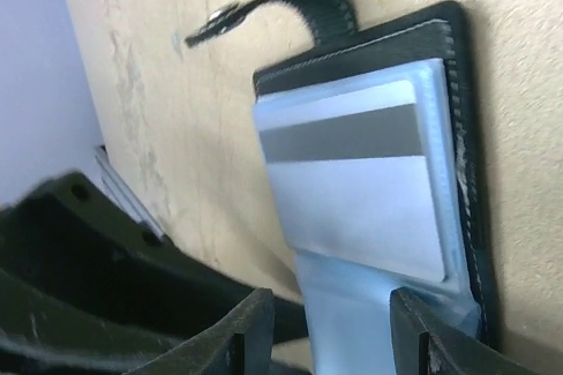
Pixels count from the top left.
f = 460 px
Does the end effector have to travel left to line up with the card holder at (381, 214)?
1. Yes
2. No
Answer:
2
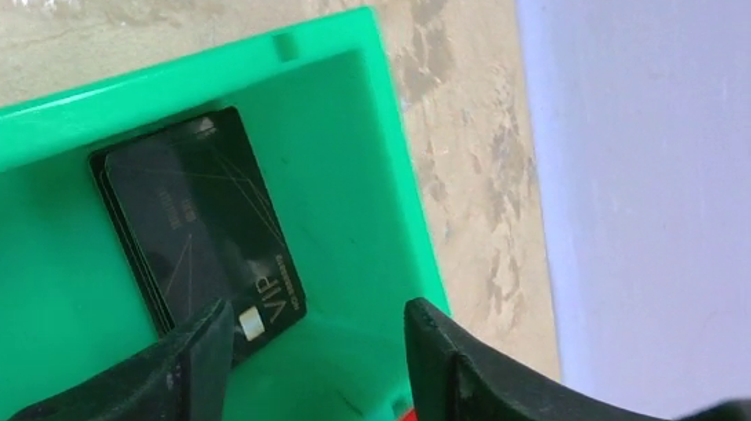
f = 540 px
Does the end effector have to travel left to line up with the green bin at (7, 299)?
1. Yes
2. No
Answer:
1
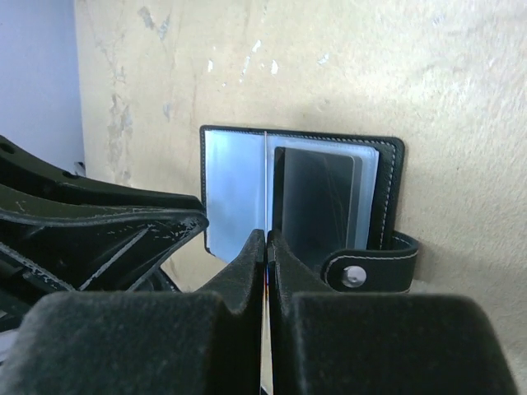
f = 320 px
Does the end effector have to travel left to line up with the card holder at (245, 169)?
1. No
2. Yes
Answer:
2
